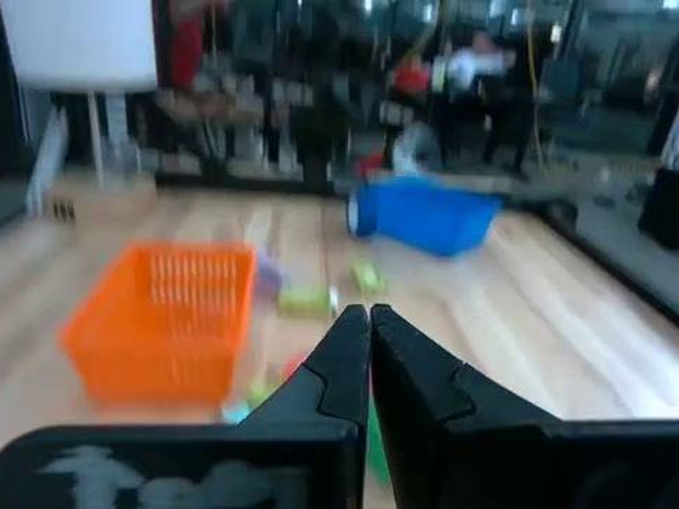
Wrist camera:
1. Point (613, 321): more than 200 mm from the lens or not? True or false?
True
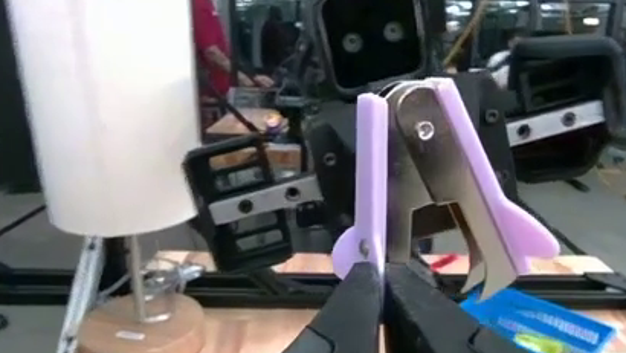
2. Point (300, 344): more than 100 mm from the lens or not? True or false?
False
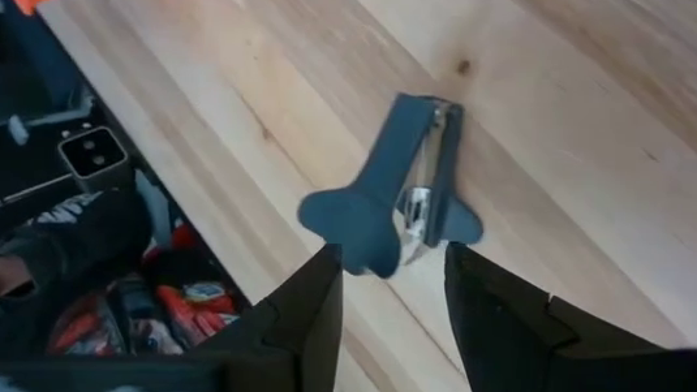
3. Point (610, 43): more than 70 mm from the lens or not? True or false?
True
